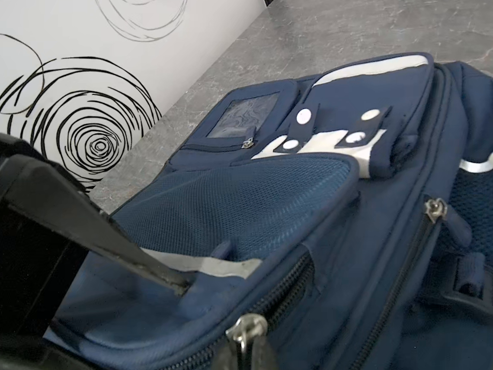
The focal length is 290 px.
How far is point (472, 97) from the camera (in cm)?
21.2
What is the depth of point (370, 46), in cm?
43.8
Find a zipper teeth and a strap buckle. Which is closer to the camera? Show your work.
Zipper teeth: at (299, 274), depth ≈ 11.0 cm
Strap buckle: at (466, 285), depth ≈ 15.0 cm
Depths: 11.0 < 15.0
Closer: zipper teeth
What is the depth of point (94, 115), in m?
0.592
